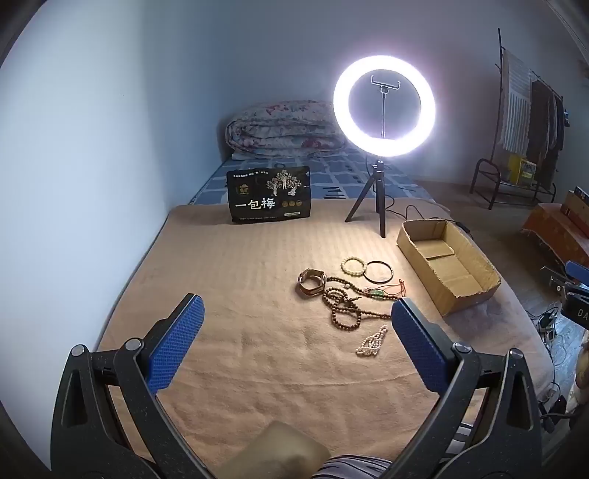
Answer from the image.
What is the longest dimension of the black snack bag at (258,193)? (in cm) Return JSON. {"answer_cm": 24}
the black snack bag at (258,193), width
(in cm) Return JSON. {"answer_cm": 15}
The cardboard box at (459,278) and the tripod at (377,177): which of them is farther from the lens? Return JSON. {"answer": "tripod"}
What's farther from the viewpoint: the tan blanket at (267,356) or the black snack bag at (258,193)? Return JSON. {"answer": "black snack bag"}
